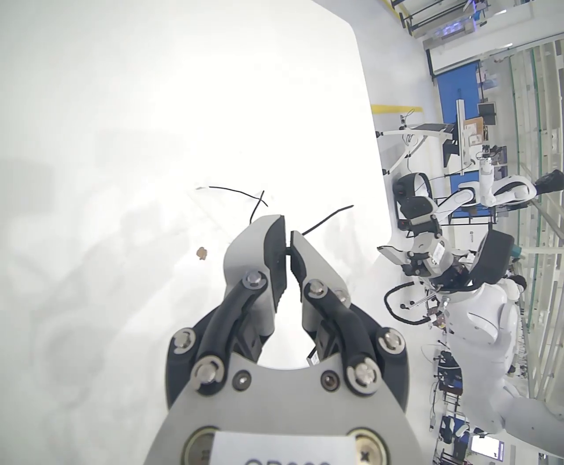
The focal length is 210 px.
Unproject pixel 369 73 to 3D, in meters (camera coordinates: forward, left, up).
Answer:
(2.199, -0.878, 1.727)

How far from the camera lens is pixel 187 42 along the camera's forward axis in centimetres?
20.9

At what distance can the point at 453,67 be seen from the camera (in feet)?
14.102

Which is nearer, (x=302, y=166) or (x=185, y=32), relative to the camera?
(x=185, y=32)

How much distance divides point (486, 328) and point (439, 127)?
2.381m

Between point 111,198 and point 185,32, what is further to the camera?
point 185,32

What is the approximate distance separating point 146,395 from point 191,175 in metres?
0.212

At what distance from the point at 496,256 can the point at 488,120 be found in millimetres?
4558

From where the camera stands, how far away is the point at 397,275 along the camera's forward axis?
2.724 metres

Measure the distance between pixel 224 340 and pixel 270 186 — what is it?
25.3 cm

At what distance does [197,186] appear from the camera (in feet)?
0.725

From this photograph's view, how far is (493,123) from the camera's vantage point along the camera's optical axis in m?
3.133

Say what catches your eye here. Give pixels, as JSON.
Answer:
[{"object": "black zip tie", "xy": [323, 221]}]

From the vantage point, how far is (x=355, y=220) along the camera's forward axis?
490 mm

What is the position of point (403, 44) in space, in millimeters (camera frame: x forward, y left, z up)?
(3265, -1919, 3138)

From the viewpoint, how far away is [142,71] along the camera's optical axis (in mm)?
180

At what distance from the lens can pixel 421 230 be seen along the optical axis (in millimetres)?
368

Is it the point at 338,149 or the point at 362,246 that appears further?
the point at 362,246
